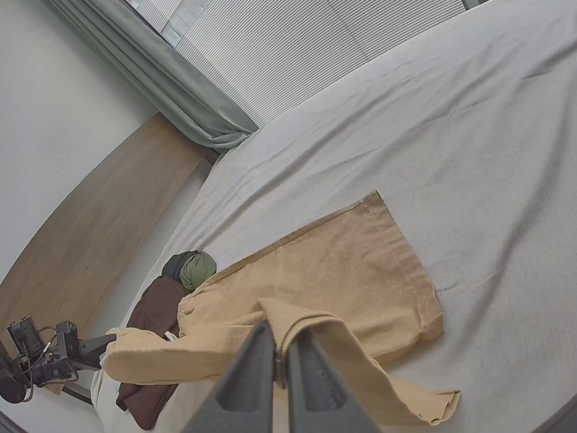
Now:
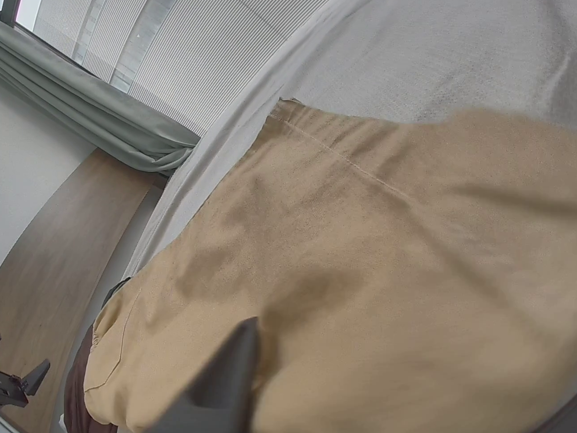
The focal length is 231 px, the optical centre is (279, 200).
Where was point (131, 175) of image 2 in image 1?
[186, 145]
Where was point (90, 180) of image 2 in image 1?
[149, 142]
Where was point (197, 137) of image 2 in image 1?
[254, 125]
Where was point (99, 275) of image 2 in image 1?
[146, 232]
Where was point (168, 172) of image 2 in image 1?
[220, 150]
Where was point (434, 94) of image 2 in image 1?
[443, 257]
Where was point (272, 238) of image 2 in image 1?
[361, 289]
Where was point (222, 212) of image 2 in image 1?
[327, 259]
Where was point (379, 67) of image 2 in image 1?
[431, 214]
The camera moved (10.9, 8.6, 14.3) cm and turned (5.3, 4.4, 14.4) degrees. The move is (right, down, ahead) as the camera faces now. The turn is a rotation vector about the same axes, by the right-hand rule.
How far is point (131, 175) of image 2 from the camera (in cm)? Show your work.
In image 1: (186, 145)
Lens distortion: too large to triangulate
Depth by eye ~ 113.0 cm
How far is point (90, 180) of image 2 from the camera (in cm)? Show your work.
In image 1: (149, 142)
Lens distortion: too large to triangulate
Depth by eye ~ 95.2 cm
